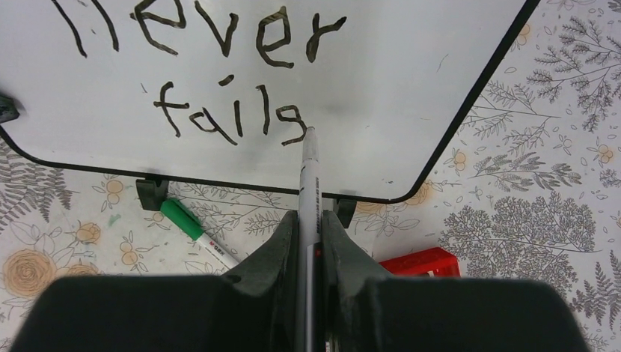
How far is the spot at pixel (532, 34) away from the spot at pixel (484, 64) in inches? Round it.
7 inches
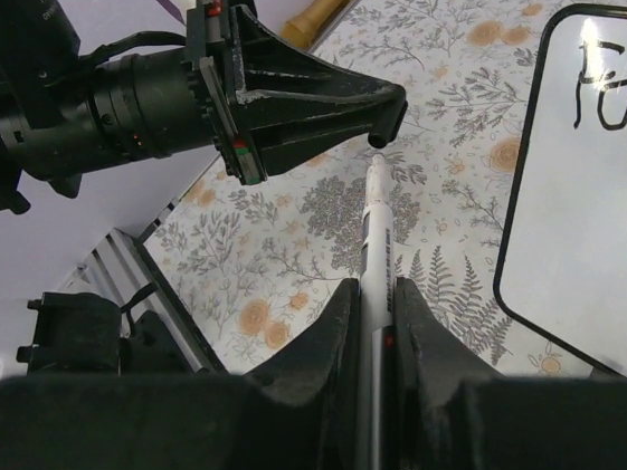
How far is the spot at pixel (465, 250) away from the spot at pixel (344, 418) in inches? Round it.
14 inches
